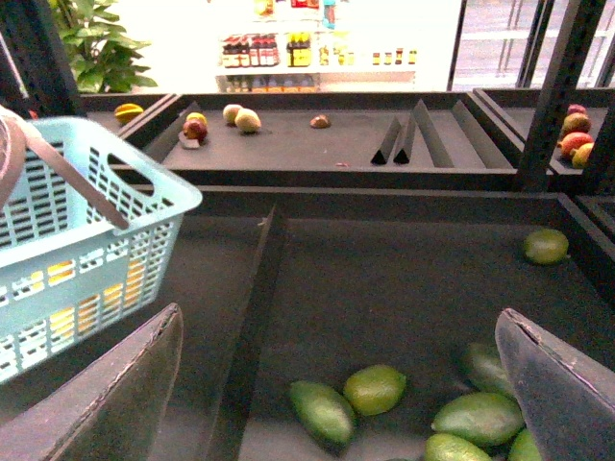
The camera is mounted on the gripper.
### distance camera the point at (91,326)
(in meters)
approx. 0.43 m

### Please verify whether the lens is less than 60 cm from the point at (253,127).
nope

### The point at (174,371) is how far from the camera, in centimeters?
approx. 9 cm

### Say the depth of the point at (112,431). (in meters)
approx. 0.07 m

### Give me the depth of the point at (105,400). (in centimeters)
approx. 7 cm

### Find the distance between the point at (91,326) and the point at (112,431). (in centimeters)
approx. 42 cm

